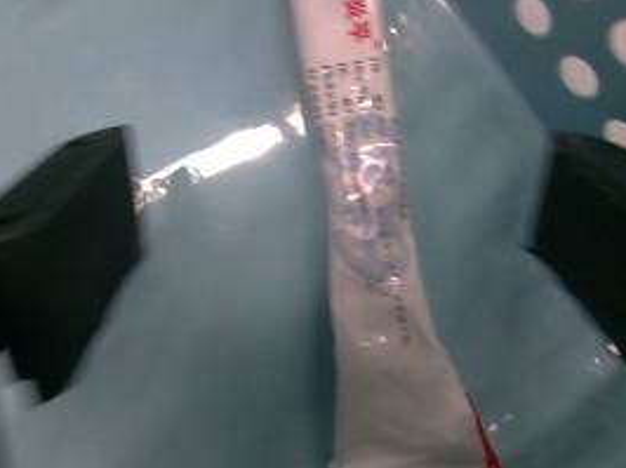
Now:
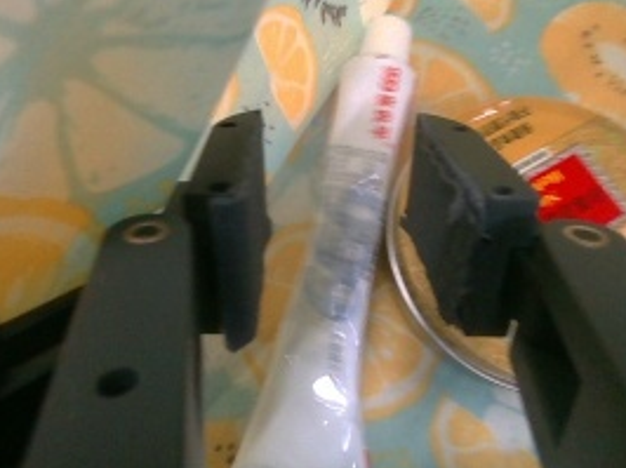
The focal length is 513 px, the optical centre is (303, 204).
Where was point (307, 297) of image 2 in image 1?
moved
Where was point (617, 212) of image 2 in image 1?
out of view
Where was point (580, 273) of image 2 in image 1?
on the gripper
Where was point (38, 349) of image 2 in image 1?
on the gripper
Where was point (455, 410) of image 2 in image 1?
out of view
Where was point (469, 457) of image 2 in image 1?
out of view
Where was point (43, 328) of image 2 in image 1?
on the gripper
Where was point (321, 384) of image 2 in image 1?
moved
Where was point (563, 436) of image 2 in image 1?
on the gripper
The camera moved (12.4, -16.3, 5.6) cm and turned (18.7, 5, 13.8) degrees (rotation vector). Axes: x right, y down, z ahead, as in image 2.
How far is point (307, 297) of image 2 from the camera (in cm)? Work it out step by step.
Same point in image 1: it moved, so can't triangulate
Depth ≈ 11.3 cm
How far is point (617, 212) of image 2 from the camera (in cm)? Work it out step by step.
Same point in image 1: out of view, so can't triangulate
Depth ≈ 11.8 cm
